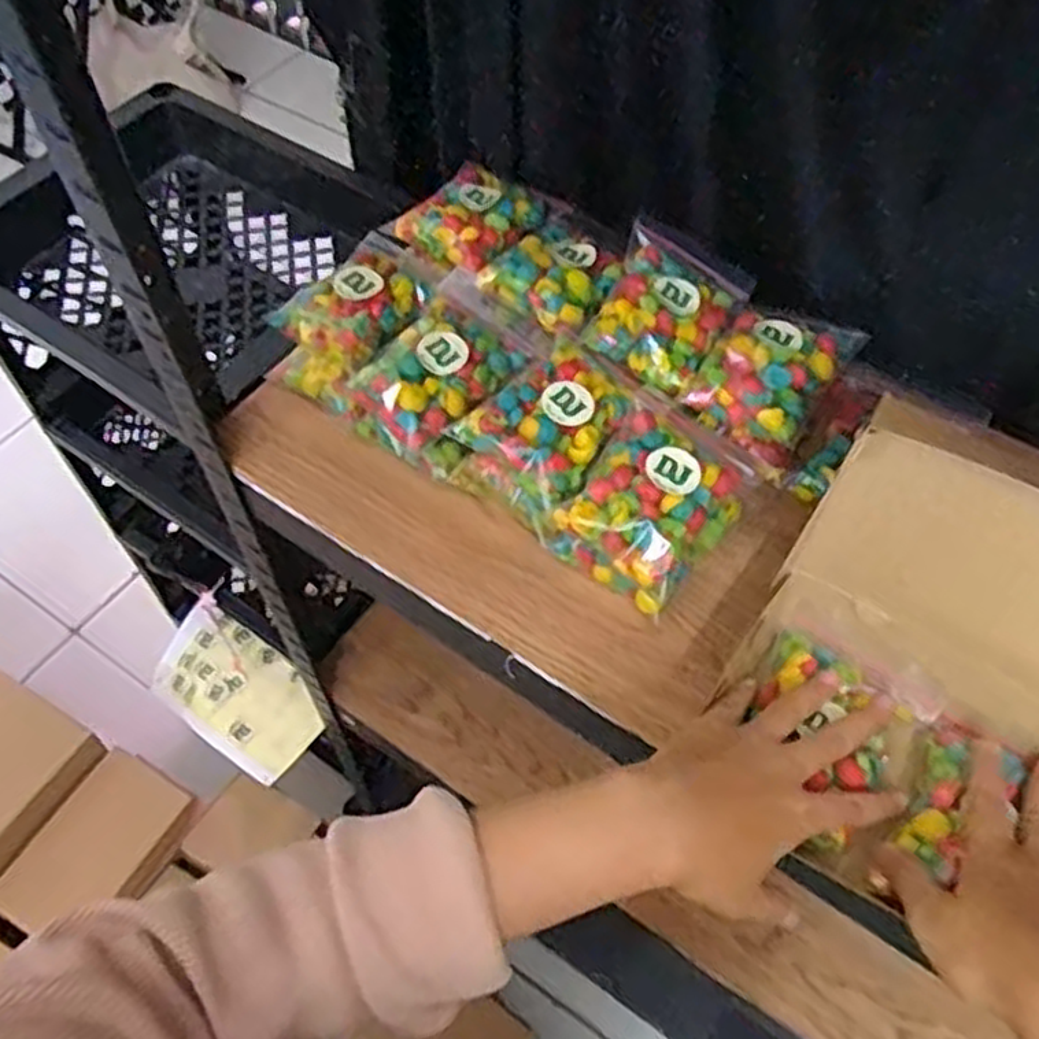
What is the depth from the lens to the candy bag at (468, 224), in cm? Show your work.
Edge pixels: (389, 233), (547, 205)
Physical size across the view ≈ 10.7 cm
Apparent size = √((547 − 389)² + (233 − 205)²) = 160 px
Focal length ≈ 950 px
Depth = focal length × physical size / apparent size = 950 × 10.7 / 160 = 63.5 cm
